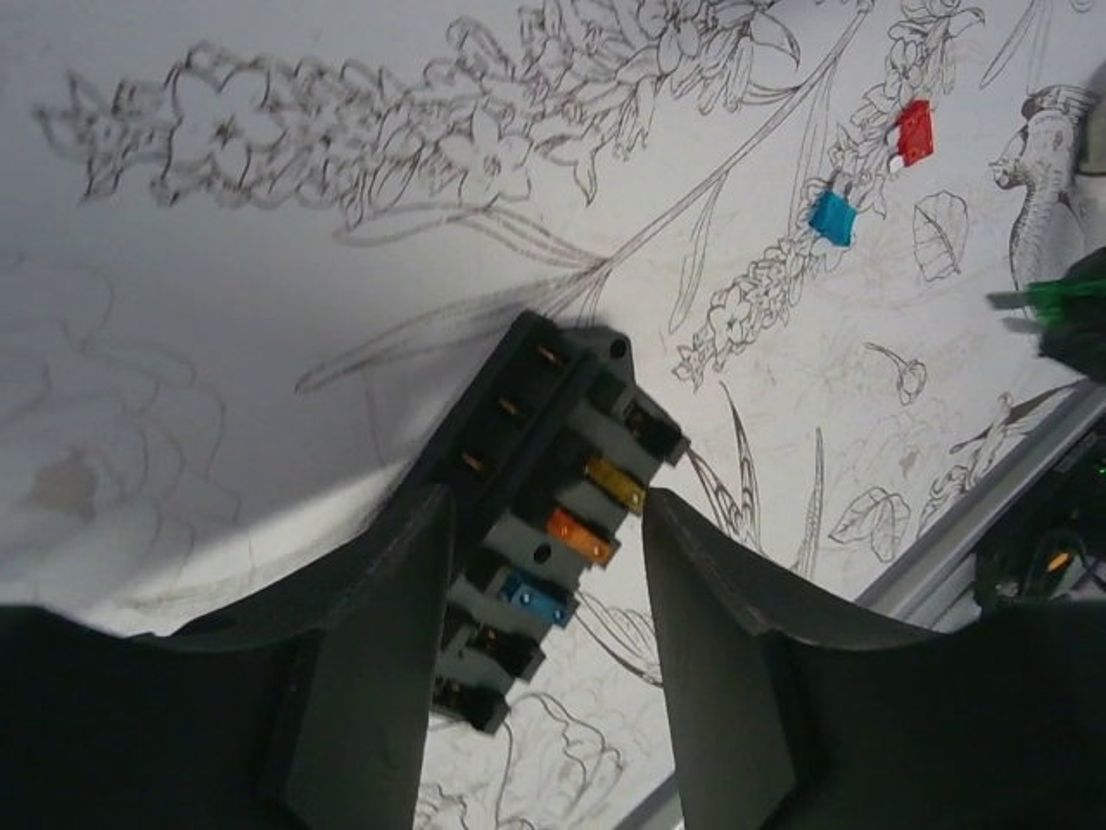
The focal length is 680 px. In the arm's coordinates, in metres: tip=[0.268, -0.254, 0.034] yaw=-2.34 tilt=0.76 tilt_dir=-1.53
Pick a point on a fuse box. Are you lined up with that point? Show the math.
Fuse box: pixel (550, 448)
Where the gripper would land if lowered straight down: (525, 498)
Error right in the picture ~ 0.007 m
Error up in the picture ~ 0.010 m
Picture right, in the arm's axes = (cos(yaw), sin(yaw)) = (cos(-2.34), sin(-2.34)) = (-0.696, -0.718)
Picture up, in the arm's axes = (-sin(yaw), cos(yaw)) = (0.718, -0.696)
Move = error right * picture right + error up * picture up = 0.007 * (-0.696, -0.718) + 0.010 * (0.718, -0.696) = (0.002, -0.012) m
Goal = tip + move = (0.268, -0.254) + (0.002, -0.012) = (0.270, -0.266) m
Length of the move = sqrt(0.002**2 + (-0.012)**2) = 0.012 m
Lined up (within 0.02 m)? 0.012 < 0.02, so yes
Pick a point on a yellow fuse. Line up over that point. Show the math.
Yellow fuse: pixel (600, 471)
Where the gripper would land if lowered straight down: (525, 498)
Error right in the picture ~ 0.016 m
Error up in the picture ~ 0.005 m
Picture right, in the arm's axes = (cos(yaw), sin(yaw)) = (cos(-2.34), sin(-2.34)) = (-0.696, -0.718)
Picture up, in the arm's axes = (-sin(yaw), cos(yaw)) = (0.718, -0.696)
Move = error right * picture right + error up * picture up = 0.016 * (-0.696, -0.718) + 0.005 * (0.718, -0.696) = (-0.008, -0.015) m
Goal = tip + move = (0.268, -0.254) + (-0.008, -0.015) = (0.260, -0.269) m
Length of the move = sqrt((-0.008)**2 + (-0.015)**2) = 0.017 m
Already lined up (within 0.02 m)? 0.017 < 0.02, so yes
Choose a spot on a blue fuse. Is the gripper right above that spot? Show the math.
Blue fuse: pixel (832, 217)
Where the gripper would land if lowered straight down: (525, 498)
Error right in the picture ~ 0.130 m
Error up in the picture ~ 0.054 m
Picture right, in the arm's axes = (cos(yaw), sin(yaw)) = (cos(-2.34), sin(-2.34)) = (-0.696, -0.718)
Picture up, in the arm's axes = (-sin(yaw), cos(yaw)) = (0.718, -0.696)
Move = error right * picture right + error up * picture up = 0.130 * (-0.696, -0.718) + 0.054 * (0.718, -0.696) = (-0.052, -0.131) m
Goal = tip + move = (0.268, -0.254) + (-0.052, -0.131) = (0.216, -0.385) m
Length of the move = sqrt((-0.052)**2 + (-0.131)**2) = 0.141 m
Lined up (within 0.02 m)? 0.141 >= 0.02, so no
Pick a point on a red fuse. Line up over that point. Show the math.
Red fuse: pixel (911, 137)
Where the gripper would land if lowered straight down: (525, 498)
Error right in the picture ~ 0.167 m
Error up in the picture ~ 0.079 m
Picture right, in the arm's axes = (cos(yaw), sin(yaw)) = (cos(-2.34), sin(-2.34)) = (-0.696, -0.718)
Picture up, in the arm's axes = (-sin(yaw), cos(yaw)) = (0.718, -0.696)
Move = error right * picture right + error up * picture up = 0.167 * (-0.696, -0.718) + 0.079 * (0.718, -0.696) = (-0.060, -0.175) m
Goal = tip + move = (0.268, -0.254) + (-0.060, -0.175) = (0.208, -0.429) m
Length of the move = sqrt((-0.060)**2 + (-0.175)**2) = 0.185 m
Already lined up (within 0.02 m)? 0.185 >= 0.02, so no
